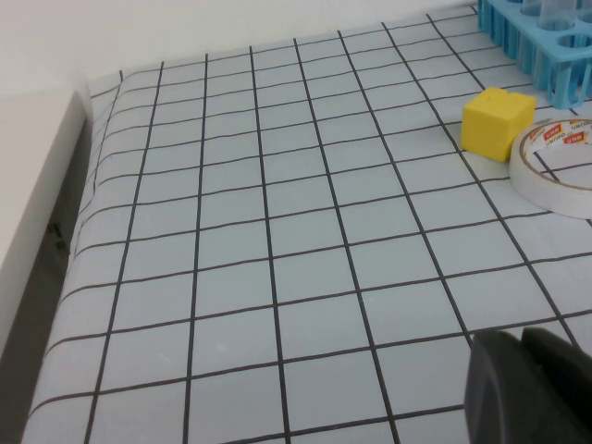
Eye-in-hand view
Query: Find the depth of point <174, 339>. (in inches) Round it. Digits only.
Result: 12
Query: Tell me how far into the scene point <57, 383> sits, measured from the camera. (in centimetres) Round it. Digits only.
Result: 30
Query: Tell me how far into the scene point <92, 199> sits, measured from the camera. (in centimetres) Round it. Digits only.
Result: 44
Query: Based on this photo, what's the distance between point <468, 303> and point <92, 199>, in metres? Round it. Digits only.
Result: 0.29
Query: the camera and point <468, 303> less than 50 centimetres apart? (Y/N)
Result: Y.
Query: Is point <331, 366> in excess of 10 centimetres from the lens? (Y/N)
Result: Y.
